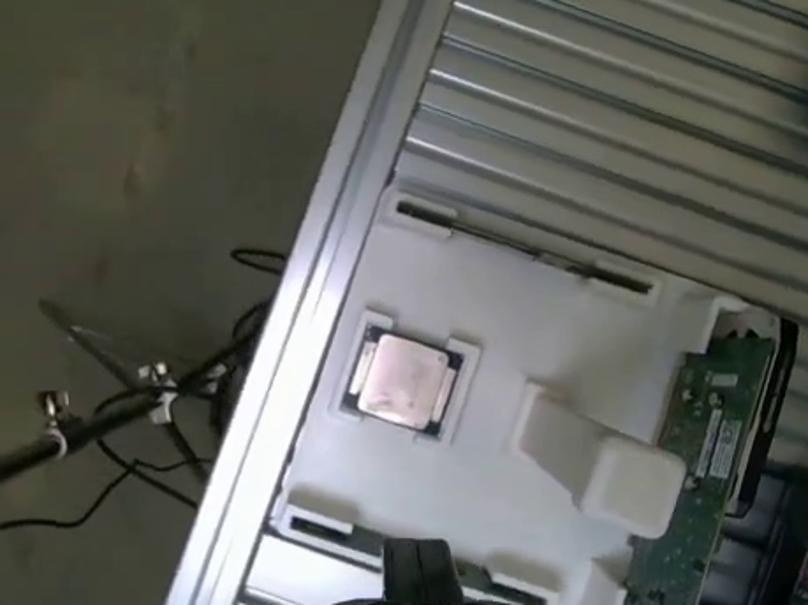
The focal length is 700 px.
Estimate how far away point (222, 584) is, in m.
0.372
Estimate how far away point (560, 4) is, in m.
0.380
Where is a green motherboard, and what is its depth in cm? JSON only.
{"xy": [715, 393], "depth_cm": 31.6}
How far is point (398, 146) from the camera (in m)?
0.377
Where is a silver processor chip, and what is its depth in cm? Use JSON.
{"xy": [404, 379], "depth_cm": 35.4}
